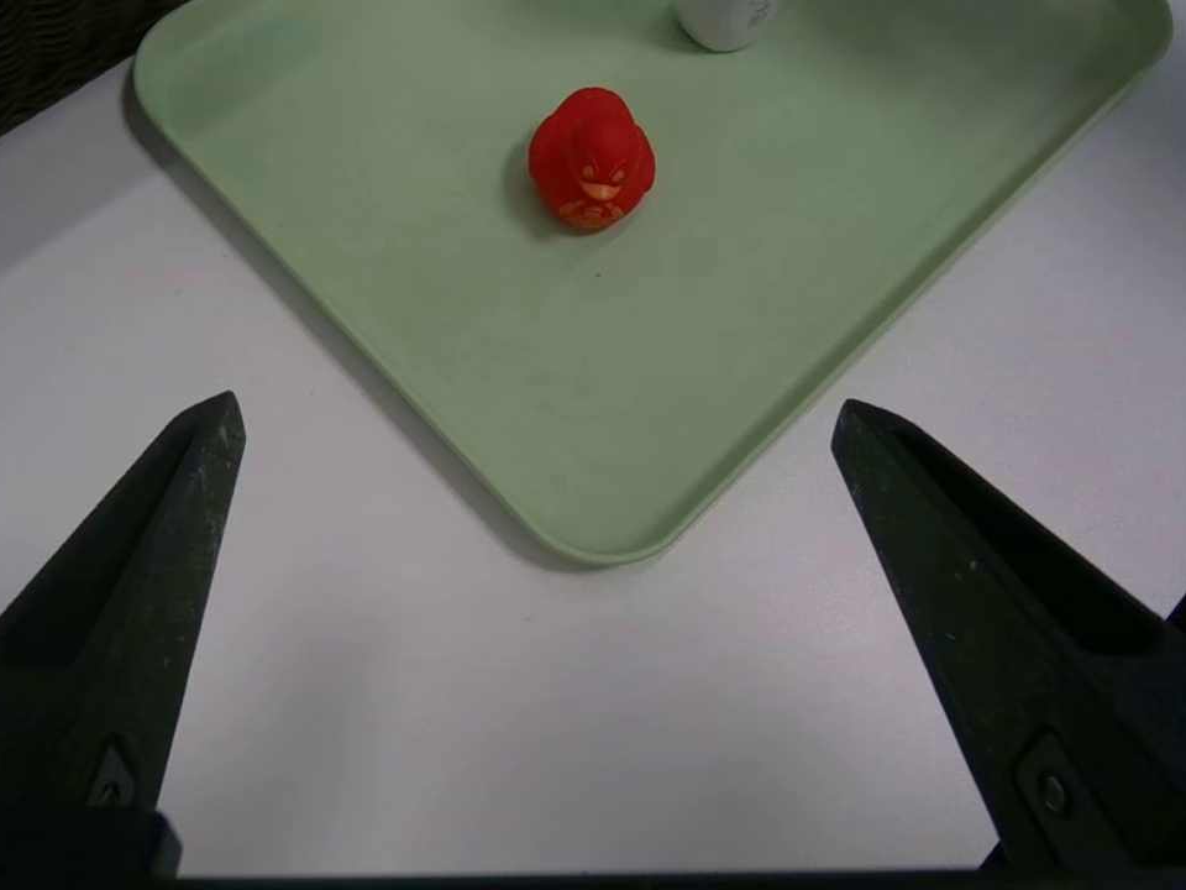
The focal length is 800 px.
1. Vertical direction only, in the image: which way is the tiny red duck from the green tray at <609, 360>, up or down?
up
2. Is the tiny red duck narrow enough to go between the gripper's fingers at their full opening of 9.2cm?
yep
